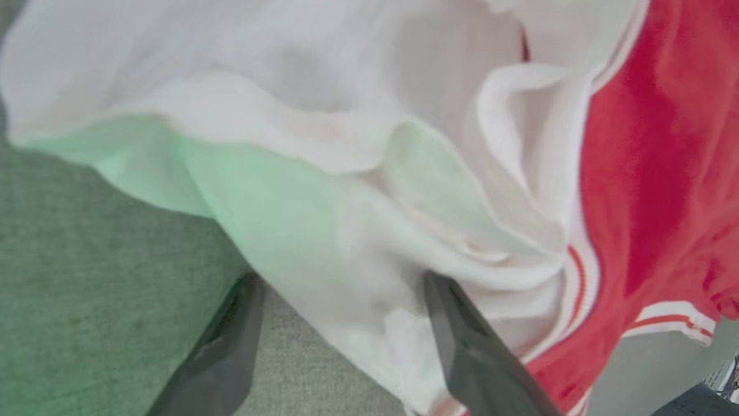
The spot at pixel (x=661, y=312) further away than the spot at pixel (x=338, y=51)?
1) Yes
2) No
1
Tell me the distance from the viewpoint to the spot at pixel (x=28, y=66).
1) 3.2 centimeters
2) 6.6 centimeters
2
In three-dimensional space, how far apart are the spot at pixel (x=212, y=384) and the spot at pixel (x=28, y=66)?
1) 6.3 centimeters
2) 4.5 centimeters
1
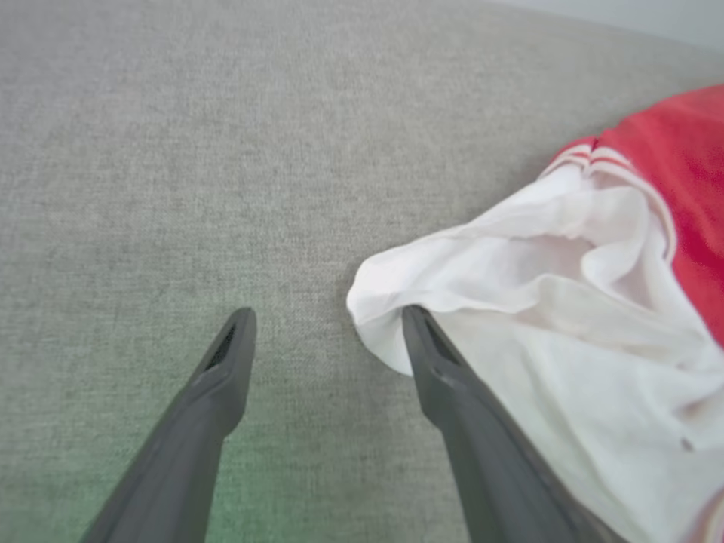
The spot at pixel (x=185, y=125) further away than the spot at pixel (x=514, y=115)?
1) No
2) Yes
1
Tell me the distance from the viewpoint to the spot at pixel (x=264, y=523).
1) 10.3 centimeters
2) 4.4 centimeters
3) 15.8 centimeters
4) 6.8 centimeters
1
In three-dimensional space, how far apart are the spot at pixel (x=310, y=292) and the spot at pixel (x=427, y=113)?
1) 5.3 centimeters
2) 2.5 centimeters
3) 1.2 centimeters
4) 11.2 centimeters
4
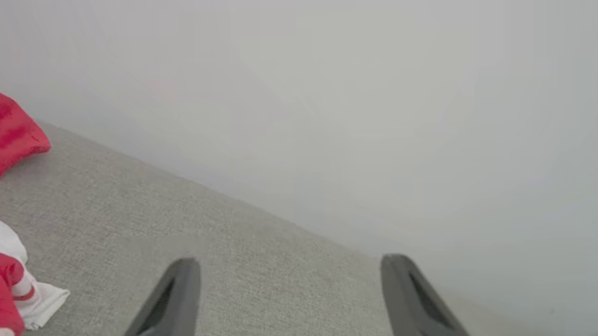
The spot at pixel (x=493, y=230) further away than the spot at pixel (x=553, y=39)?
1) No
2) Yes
2
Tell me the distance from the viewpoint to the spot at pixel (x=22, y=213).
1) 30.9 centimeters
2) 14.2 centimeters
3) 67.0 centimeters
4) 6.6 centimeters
1
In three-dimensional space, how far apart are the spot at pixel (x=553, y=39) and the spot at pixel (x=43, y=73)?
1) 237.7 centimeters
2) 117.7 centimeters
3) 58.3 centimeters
3
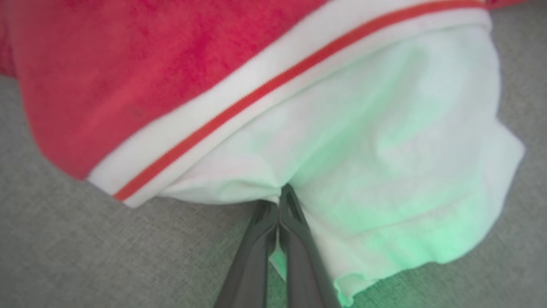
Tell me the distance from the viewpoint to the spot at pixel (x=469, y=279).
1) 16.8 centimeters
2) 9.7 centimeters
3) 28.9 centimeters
2
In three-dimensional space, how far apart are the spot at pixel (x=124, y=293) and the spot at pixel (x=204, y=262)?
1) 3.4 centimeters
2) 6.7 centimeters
1
